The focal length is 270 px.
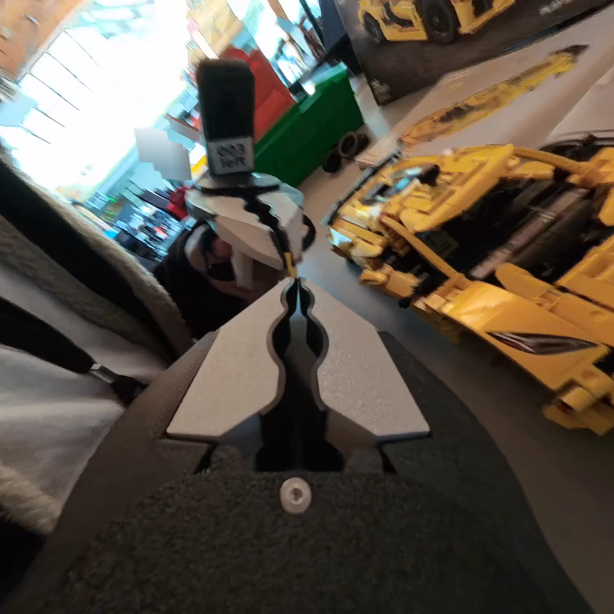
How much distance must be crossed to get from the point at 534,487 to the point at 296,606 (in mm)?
133

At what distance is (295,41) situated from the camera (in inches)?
121.62

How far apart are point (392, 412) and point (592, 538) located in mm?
108

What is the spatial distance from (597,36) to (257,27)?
19.239ft

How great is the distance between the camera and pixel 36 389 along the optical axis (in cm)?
19.6

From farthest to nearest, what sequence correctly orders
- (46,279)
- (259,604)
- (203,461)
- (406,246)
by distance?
(46,279) → (406,246) → (203,461) → (259,604)

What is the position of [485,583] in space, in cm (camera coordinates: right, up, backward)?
(2.6, -4.1, -4.0)

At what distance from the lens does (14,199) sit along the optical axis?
0.699 feet

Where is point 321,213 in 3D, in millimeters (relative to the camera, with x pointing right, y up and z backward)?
(23, 148, -428)

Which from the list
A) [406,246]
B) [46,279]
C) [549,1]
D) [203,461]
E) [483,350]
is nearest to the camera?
[203,461]

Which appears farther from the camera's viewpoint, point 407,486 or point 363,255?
point 363,255

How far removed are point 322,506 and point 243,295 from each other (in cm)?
25.5

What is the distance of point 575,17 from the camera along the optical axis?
31.5cm

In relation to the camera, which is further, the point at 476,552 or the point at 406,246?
the point at 406,246

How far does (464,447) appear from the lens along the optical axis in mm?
62

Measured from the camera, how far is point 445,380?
0.549 feet

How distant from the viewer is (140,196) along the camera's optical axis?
2.899 meters

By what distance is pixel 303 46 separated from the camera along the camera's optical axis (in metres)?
2.976

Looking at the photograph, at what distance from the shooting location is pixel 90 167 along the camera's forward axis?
4.559 m

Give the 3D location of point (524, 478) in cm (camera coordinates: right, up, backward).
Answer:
(9.6, -7.6, -12.2)

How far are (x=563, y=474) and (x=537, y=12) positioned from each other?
19.23 inches

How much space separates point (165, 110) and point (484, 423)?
6.148 m

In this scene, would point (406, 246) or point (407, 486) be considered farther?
point (406, 246)
